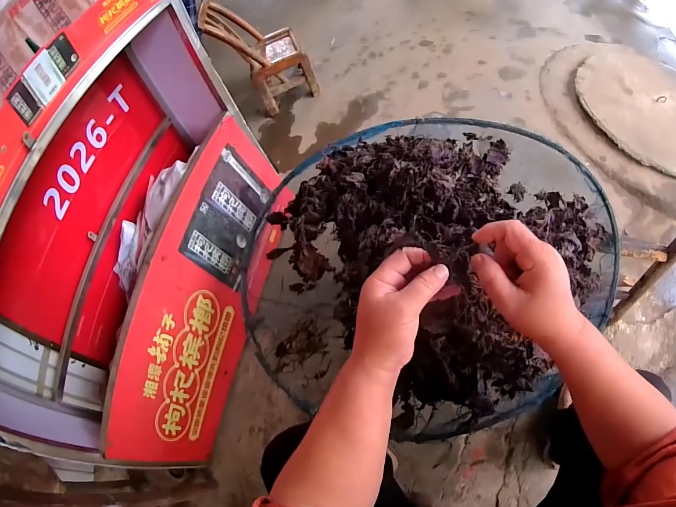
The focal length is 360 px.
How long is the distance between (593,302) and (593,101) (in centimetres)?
106.9

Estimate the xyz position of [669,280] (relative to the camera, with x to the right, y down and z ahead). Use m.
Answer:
(1.010, 0.125, 0.764)

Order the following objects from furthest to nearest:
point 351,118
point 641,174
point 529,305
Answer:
point 351,118
point 641,174
point 529,305

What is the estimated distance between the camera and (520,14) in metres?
1.505

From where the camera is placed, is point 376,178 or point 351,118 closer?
point 376,178

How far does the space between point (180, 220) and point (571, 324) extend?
2.618 feet

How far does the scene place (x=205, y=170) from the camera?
841 millimetres

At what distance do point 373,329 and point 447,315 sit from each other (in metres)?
0.169

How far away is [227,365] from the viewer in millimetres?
963

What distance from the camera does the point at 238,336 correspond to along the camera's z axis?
1000 millimetres

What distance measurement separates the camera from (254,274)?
1.025m

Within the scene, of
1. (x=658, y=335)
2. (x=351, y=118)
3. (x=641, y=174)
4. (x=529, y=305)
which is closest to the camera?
(x=529, y=305)

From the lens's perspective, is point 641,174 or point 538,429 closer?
point 538,429

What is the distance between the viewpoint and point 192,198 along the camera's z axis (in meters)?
0.821

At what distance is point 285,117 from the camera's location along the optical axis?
1.427m

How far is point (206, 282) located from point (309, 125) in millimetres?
781

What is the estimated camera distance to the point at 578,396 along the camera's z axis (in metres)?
0.287

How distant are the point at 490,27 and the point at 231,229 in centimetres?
160.0

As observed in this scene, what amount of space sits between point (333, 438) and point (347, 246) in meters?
0.356

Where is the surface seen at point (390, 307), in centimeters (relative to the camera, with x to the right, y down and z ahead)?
(4.6, 4.9, 32.3)

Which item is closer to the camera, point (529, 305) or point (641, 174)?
point (529, 305)

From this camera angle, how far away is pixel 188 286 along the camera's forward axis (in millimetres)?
820

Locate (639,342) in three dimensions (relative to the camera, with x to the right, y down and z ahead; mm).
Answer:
(822, 293, 728)
